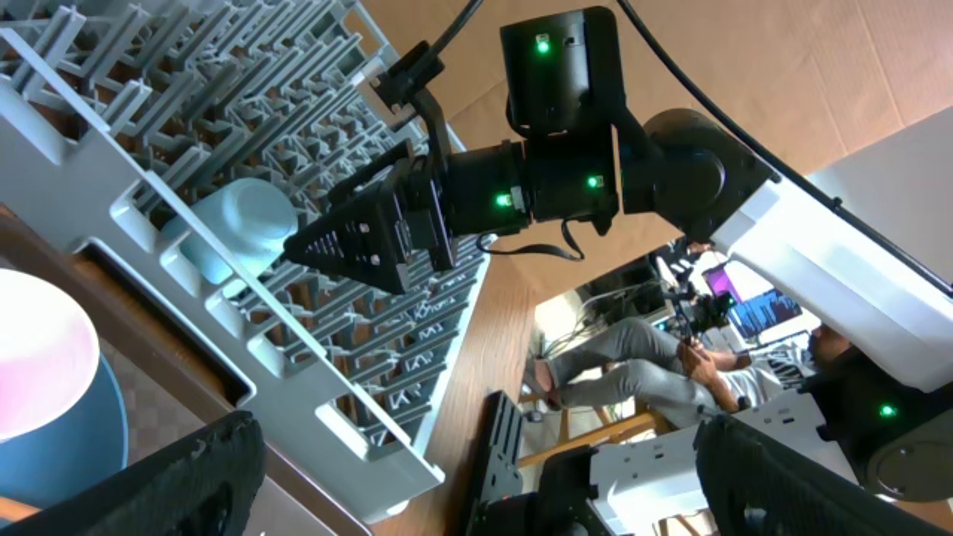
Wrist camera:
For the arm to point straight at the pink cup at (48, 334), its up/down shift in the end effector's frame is 2.2 inches down.
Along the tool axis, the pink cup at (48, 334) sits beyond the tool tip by 4.6 inches.
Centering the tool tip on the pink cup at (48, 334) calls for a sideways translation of 8.0 inches to the left.
